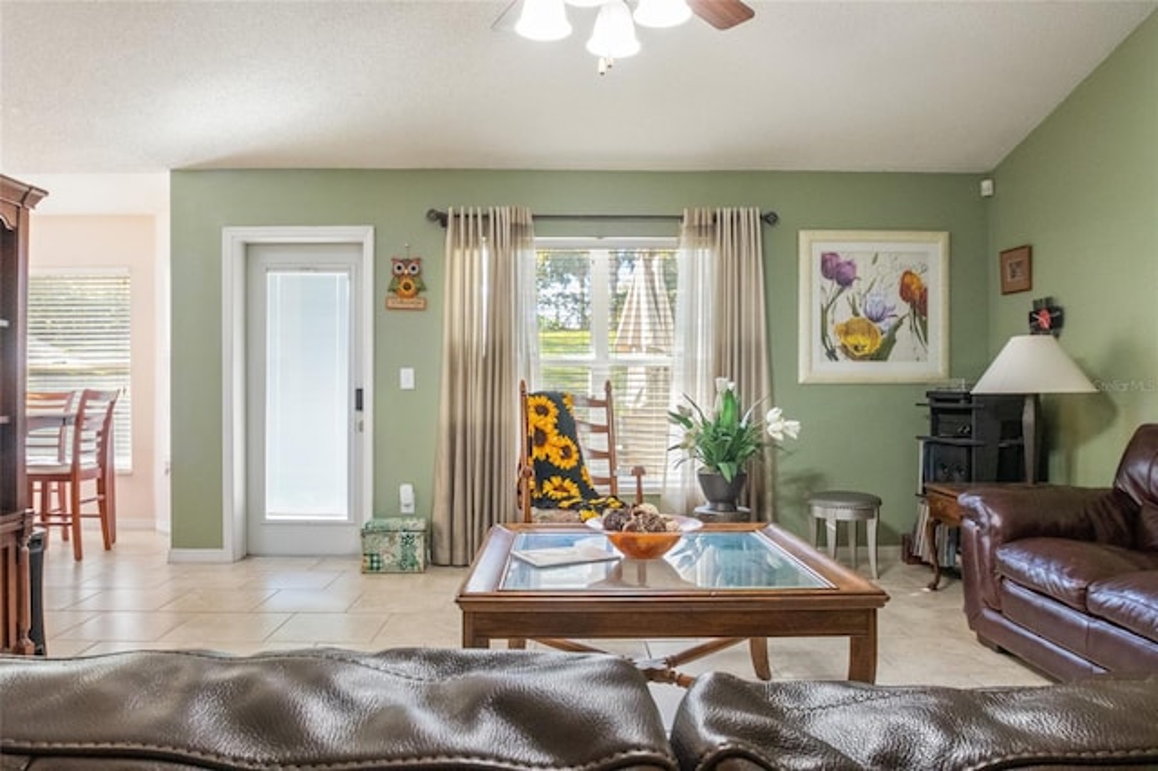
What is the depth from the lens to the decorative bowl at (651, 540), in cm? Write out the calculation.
Edge pixels: (585, 525), (702, 522)
Actual size across the view ≈ 38.1 cm
Size in pixels = √((702 − 585)² + (525 − 522)²) = 117 px
Focal length ≈ 770 px
Distance from the camera = focal length × actual size / size in pixels = 770 × 38.1 / 117 = 250.7 cm
